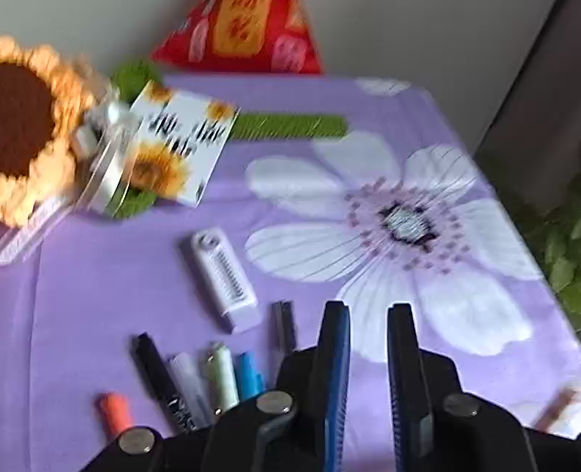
the spot at pixel (347, 96) distance to camera (cm): 45.8
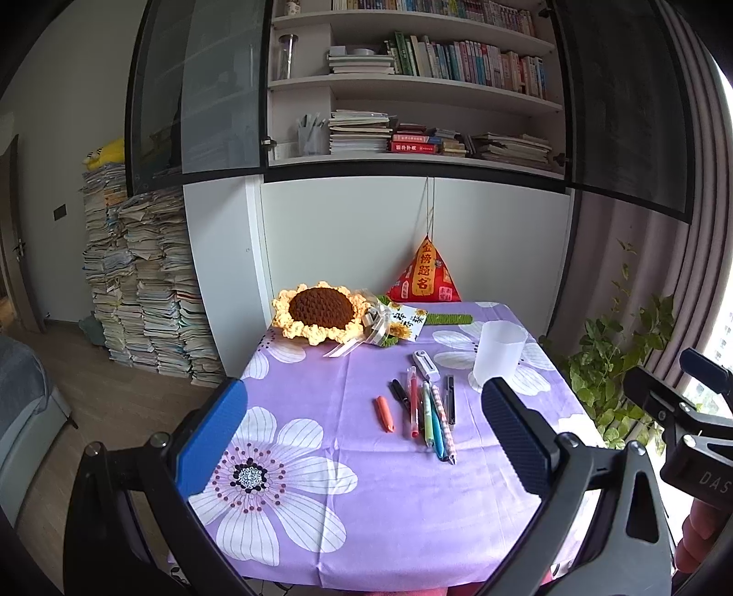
the spot at pixel (362, 313) distance to camera (cm): 56.2
